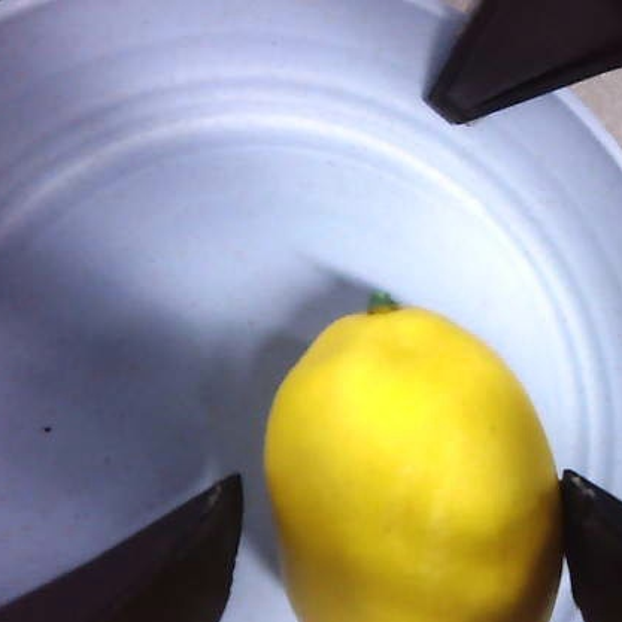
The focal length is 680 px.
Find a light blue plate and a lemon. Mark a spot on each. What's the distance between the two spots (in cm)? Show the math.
Light blue plate: at (167, 185), depth ≈ 17.6 cm
Lemon: at (412, 473), depth ≈ 11.5 cm
Difference in the image plane ≈ 9.0 cm
Depth difference = 17.6 − 11.5 = 6.1 cm
Total distance = √(difference in the image plane² + depth difference²) = √(9.0² + 6.1²) = 10.9 cm
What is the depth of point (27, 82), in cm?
15.4
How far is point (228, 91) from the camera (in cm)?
17.5
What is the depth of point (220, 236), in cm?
17.8
